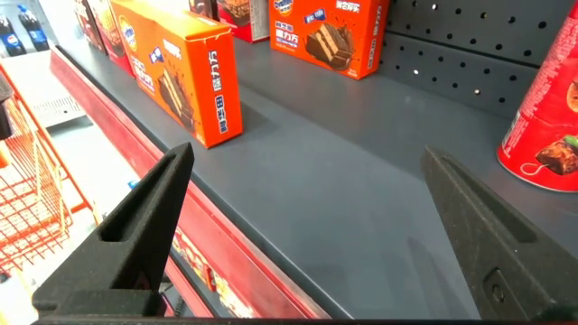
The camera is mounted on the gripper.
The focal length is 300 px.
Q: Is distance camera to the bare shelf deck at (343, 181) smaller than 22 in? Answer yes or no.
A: yes
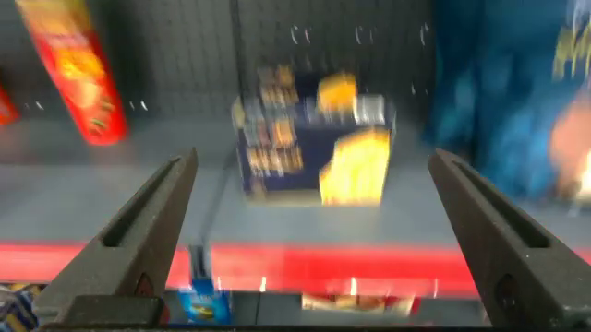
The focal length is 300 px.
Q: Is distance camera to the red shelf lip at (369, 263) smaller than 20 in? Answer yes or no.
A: yes
